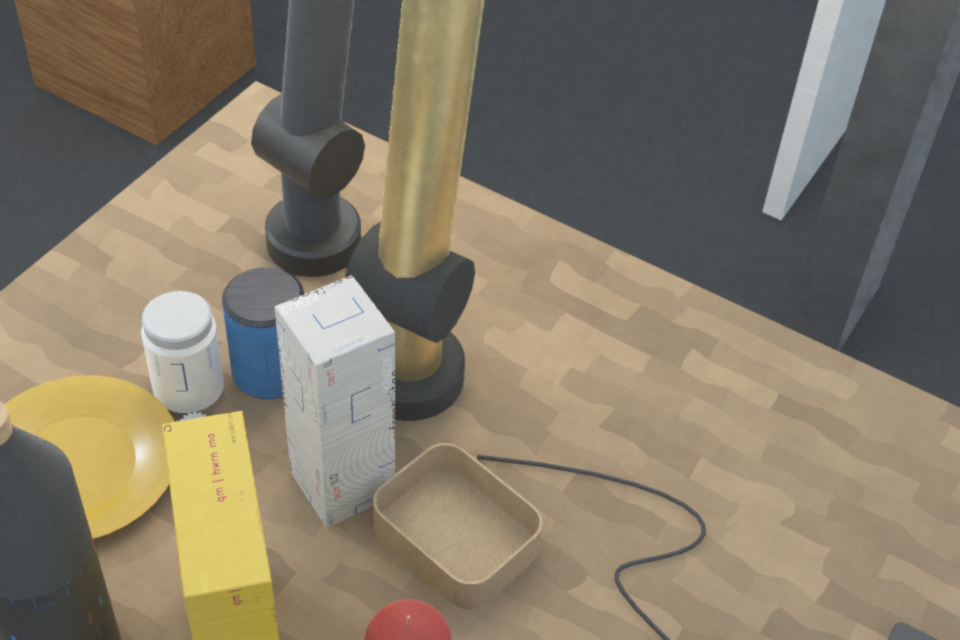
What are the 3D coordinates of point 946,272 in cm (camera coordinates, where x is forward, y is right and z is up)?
(249.0, 82.1, 8.4)

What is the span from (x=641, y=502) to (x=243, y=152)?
610 millimetres

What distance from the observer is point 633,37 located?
2904mm

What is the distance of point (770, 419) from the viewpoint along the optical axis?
1.347m

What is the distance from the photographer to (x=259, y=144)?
4.465ft

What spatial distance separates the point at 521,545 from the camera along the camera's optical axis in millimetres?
1237

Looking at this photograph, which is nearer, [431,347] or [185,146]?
[431,347]

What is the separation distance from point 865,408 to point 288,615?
583 mm

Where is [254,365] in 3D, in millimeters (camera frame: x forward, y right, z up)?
(1296, -206, -42)

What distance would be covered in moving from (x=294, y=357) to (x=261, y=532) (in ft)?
0.592

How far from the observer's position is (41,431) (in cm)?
129.4

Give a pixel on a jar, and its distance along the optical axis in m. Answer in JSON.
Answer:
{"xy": [182, 351], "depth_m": 1.255}

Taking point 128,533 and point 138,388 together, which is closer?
point 128,533

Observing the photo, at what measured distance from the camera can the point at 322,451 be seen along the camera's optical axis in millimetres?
1159

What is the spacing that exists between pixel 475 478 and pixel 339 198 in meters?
0.335

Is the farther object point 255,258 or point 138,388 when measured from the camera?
point 255,258

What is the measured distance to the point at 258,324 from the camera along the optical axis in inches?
49.41

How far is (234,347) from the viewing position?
129.3 centimetres

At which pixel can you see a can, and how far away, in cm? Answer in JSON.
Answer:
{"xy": [256, 328], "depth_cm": 125.6}
